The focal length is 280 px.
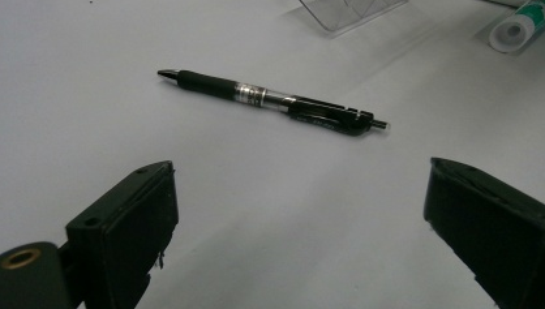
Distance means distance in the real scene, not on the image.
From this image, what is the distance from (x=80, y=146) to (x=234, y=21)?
157 mm

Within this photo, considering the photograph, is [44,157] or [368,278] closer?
[368,278]

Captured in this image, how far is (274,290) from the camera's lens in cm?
11.8

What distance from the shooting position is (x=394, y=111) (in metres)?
0.19

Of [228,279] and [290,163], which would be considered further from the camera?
[290,163]

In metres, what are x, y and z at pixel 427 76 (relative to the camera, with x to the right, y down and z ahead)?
(0.115, -0.058, 0.210)

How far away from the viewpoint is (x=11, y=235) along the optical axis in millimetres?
126

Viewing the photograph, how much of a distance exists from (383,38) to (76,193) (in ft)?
0.80

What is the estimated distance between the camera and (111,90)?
0.18 m

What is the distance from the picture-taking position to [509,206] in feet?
0.21

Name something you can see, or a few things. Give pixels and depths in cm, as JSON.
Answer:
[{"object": "black pen", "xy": [271, 101], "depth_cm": 17.6}]

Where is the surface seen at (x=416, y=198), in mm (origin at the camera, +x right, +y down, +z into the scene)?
(75, 23, 148)

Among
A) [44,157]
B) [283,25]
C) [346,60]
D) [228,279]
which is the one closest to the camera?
[228,279]

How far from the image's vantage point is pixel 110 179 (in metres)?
0.14

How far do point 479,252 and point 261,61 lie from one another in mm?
177

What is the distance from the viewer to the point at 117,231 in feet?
0.20

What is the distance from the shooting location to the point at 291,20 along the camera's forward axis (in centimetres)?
24.7

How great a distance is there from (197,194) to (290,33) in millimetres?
161
